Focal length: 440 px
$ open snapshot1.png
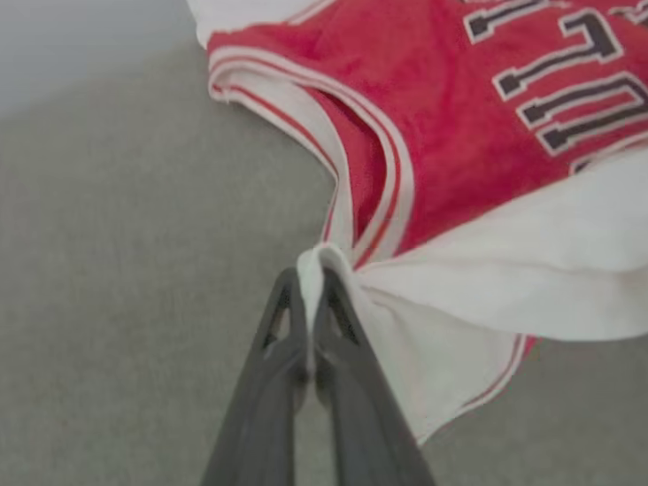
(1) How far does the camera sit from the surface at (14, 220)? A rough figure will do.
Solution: 25 centimeters
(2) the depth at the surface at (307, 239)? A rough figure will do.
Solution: 23 centimeters
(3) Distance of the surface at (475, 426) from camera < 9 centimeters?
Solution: no
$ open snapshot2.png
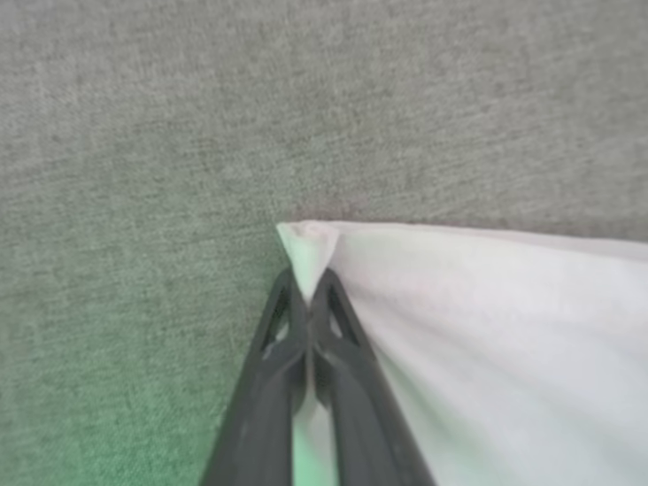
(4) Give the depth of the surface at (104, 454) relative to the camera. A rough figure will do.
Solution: 10 centimeters
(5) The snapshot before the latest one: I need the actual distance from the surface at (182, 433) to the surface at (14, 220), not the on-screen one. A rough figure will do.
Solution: 16 centimeters
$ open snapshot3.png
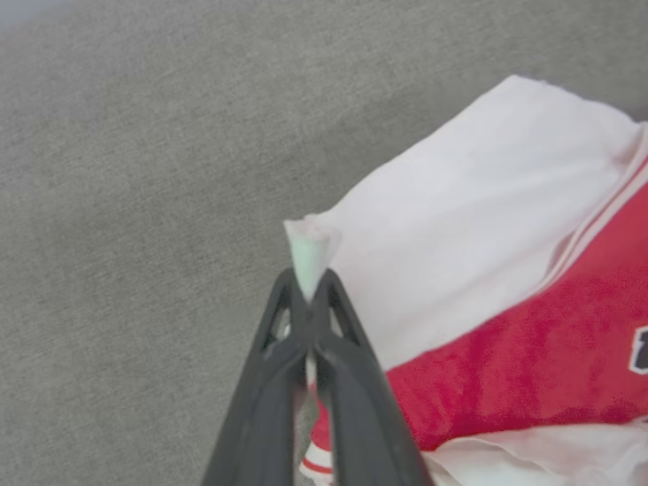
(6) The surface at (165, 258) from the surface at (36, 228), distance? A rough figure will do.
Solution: 8 centimeters
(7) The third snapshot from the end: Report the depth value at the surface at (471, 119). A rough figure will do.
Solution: 24 centimeters
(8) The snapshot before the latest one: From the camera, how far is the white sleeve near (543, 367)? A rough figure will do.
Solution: 11 centimeters
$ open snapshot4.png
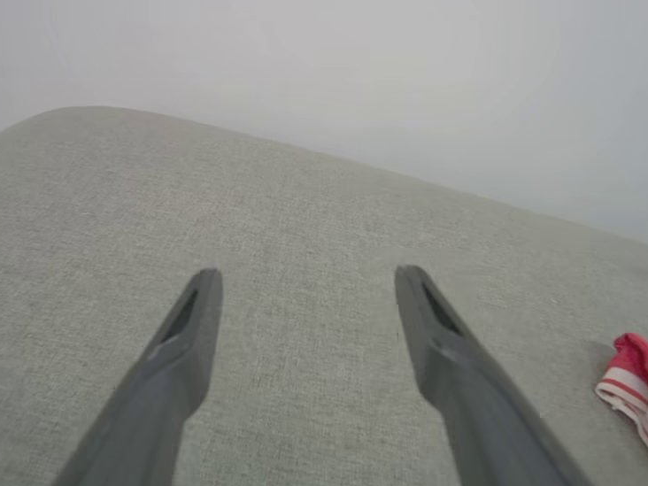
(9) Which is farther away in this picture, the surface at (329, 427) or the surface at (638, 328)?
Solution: the surface at (638, 328)
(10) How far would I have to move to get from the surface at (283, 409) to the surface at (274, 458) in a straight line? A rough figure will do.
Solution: 2 centimeters
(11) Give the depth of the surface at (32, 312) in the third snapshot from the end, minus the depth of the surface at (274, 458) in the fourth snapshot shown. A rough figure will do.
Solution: -9 centimeters
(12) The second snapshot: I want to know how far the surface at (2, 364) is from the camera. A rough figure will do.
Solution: 10 centimeters
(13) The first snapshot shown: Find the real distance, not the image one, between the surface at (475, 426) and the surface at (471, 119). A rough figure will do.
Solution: 15 centimeters
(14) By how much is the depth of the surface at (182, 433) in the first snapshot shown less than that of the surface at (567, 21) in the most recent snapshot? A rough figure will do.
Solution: 31 centimeters
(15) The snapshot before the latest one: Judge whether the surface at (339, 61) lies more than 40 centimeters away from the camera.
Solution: no
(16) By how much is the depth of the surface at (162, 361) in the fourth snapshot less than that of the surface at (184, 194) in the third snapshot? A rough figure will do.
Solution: 16 centimeters
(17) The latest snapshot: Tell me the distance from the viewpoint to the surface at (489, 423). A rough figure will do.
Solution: 7 centimeters
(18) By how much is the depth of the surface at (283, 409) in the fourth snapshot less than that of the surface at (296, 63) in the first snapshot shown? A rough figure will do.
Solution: 5 centimeters
